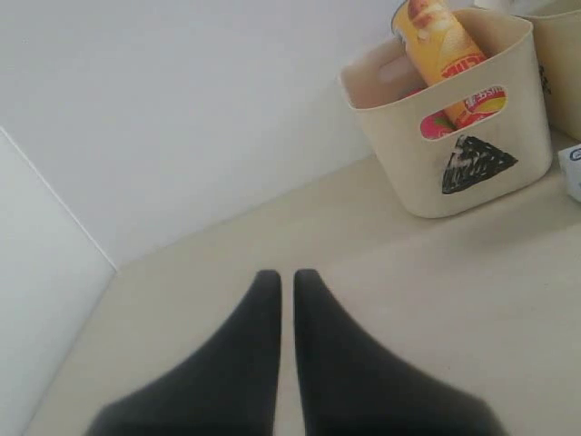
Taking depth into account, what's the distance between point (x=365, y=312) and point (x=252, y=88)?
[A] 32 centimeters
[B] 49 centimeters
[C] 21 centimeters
A
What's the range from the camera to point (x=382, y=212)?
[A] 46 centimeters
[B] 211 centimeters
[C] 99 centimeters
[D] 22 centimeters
A
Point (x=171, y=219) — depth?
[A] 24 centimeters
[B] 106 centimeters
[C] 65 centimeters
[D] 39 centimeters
C
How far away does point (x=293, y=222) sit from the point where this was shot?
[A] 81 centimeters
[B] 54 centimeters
B
